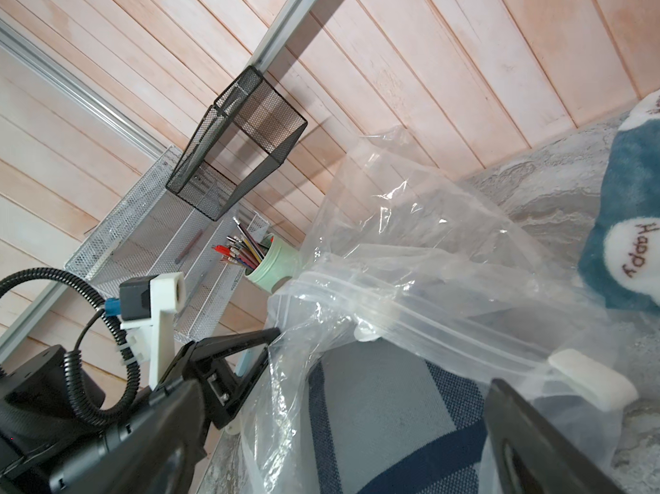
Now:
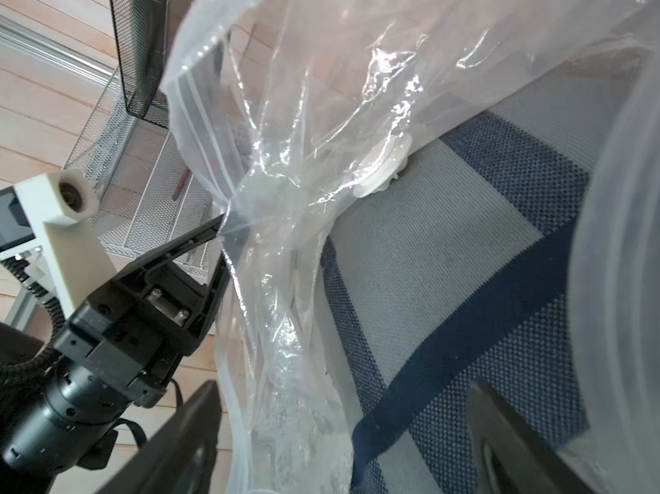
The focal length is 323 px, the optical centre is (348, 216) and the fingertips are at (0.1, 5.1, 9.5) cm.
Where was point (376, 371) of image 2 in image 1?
[339, 489]
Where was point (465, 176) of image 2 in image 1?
[421, 368]
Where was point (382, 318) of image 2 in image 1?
[351, 449]
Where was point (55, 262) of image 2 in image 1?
[156, 339]
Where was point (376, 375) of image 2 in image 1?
[339, 492]
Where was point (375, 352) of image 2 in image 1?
[341, 473]
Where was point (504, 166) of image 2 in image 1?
[444, 373]
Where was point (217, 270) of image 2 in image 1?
[256, 367]
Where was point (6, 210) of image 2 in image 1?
[139, 296]
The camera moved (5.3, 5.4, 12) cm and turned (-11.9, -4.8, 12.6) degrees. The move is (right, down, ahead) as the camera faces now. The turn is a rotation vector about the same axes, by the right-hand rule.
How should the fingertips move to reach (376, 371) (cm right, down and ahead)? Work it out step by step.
Same point in image 1: (339, 489)
Lens distortion: small, but non-square pixels can throw off triangulation
Depth: about 21.0 cm
Right of the camera: about 1.8 cm
Down from the camera: about 9.5 cm
From the fingertips = (right, down, depth) - fingertips = (1.8, 9.5, 21.0) - (0.1, 5.1, 9.5) = (1.7, 4.4, 11.5) cm
Between the fingers? no
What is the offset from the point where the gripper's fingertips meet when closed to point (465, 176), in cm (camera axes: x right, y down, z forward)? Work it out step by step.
Same point in image 1: (421, 368)
Lens distortion: small, but non-square pixels can throw off triangulation
Depth: about 17.4 cm
Right of the camera: about 6.3 cm
Down from the camera: about -2.0 cm
From the fingertips = (right, down, depth) - fingertips = (6.3, -2.0, 17.4) - (0.1, 5.1, 9.5) = (6.2, -7.1, 7.9) cm
Between the fingers? no
